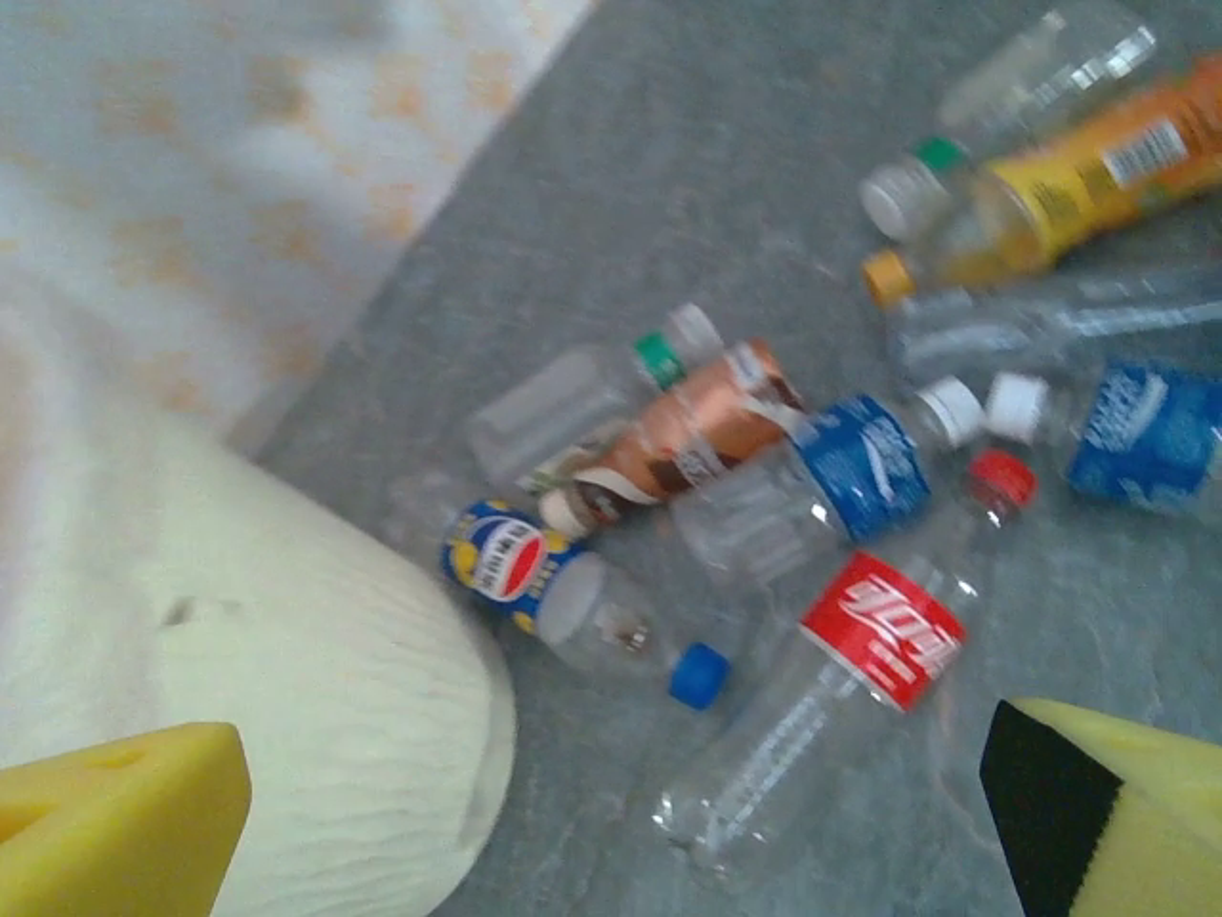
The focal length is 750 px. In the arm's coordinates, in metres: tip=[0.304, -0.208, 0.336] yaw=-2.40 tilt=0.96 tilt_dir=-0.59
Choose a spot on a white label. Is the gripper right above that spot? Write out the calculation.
White label: pixel (1156, 151)
Where the gripper would land: (835, 813)
Error right in the image ≈ 0.205 m
Error up in the image ≈ 0.296 m
Image right, in the arm's axes = (cos(yaw), sin(yaw)) = (cos(-2.40), sin(-2.40)) = (-0.737, -0.675)
Image up, in the arm's axes = (-sin(yaw), cos(yaw)) = (0.675, -0.737)
Move = error right × image right + error up × image up = 0.205 × (-0.737, -0.675) + 0.296 × (0.675, -0.737) = (0.049, -0.357) m
New position = tip + move = (0.304, -0.208) + (0.049, -0.357) = (0.353, -0.565) m
Length of the move = √(0.049² + (-0.357)²) = 0.360 m
Lined up (within 0.02 m)? 0.360 ≥ 0.02, so no
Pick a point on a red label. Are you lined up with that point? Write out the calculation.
Red label: pixel (875, 619)
Where the gripper would land: (835, 813)
Error right in the image ≈ 0.033 m
Error up in the image ≈ 0.076 m
Image right, in the arm's axes = (cos(yaw), sin(yaw)) = (cos(-2.40), sin(-2.40)) = (-0.737, -0.675)
Image up, in the arm's axes = (-sin(yaw), cos(yaw)) = (0.675, -0.737)
Move = error right × image right + error up × image up = 0.033 × (-0.737, -0.675) + 0.076 × (0.675, -0.737) = (0.027, -0.078) m
New position = tip + move = (0.304, -0.208) + (0.027, -0.078) = (0.331, -0.286) m
Length of the move = √(0.027² + (-0.078)²) = 0.083 m
Lined up (within 0.02 m)? 0.083 ≥ 0.02, so no
